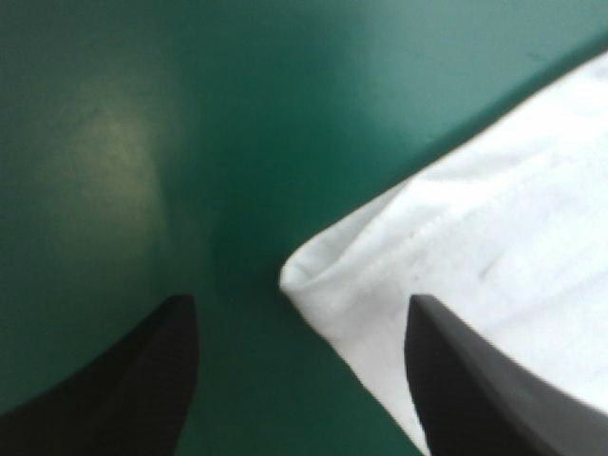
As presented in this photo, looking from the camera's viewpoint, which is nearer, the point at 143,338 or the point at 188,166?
the point at 143,338

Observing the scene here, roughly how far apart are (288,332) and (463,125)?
0.078m

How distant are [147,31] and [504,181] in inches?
3.77

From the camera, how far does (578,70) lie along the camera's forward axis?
11.1 cm

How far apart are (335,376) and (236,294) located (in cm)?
4.2

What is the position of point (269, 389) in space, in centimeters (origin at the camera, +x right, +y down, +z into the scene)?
(-1.0, 6.0, 15.1)

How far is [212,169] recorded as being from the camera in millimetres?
125

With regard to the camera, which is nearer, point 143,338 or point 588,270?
point 143,338

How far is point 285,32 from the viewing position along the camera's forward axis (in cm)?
11.2

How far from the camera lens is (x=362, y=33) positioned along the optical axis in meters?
0.111

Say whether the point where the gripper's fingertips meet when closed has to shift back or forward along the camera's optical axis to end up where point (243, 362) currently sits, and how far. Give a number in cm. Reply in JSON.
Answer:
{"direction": "forward", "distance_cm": 2.8}

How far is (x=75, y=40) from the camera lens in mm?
114

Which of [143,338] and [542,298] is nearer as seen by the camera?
[143,338]

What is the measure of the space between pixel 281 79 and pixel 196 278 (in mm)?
63

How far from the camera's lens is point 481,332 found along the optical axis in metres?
0.139

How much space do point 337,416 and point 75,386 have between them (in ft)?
0.329

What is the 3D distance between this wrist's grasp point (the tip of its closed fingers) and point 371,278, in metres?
0.026

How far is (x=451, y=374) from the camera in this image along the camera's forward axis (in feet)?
0.293

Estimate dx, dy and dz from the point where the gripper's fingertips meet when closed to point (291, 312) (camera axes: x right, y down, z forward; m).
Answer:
(-0.004, 0.001, 0.021)

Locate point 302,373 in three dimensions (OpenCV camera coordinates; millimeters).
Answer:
(1, 53, 149)

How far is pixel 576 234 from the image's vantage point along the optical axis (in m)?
0.127

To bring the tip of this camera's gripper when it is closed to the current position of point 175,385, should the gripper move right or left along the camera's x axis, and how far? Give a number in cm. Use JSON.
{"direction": "left", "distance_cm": 2.8}

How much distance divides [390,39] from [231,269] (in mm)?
75

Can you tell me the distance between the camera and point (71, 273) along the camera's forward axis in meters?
0.138

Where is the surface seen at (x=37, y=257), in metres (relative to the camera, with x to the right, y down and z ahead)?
(-0.076, 0.015, 0.137)
